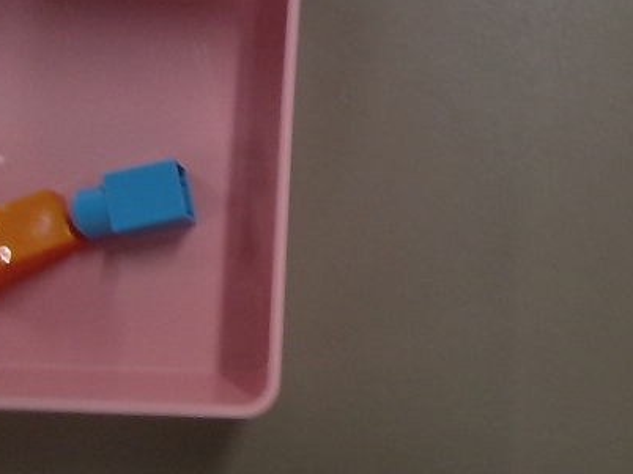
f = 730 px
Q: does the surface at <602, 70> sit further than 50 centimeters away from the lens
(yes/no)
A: no
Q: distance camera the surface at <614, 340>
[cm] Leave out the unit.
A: 39.3
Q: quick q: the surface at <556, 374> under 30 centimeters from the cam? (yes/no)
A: no
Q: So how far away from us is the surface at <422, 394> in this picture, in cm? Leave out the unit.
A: 39.2
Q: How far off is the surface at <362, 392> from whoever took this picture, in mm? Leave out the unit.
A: 393
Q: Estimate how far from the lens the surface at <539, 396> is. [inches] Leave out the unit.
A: 15.4
